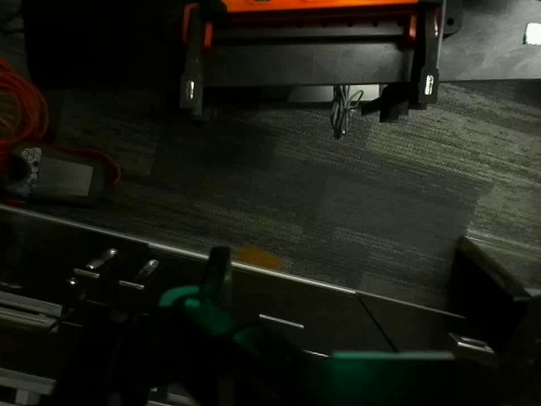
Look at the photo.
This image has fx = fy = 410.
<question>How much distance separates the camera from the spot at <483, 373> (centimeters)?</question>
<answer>~9.1 centimeters</answer>
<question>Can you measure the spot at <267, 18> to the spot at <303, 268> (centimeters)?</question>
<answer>~105.7 centimeters</answer>
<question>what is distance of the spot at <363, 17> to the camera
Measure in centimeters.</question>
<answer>~42.2 centimeters</answer>
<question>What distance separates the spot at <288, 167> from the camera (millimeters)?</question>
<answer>~1333 millimeters</answer>
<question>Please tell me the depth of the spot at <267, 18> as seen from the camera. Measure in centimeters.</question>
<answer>~40.9 centimeters</answer>
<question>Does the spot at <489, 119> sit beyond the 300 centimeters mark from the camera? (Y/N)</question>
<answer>N</answer>
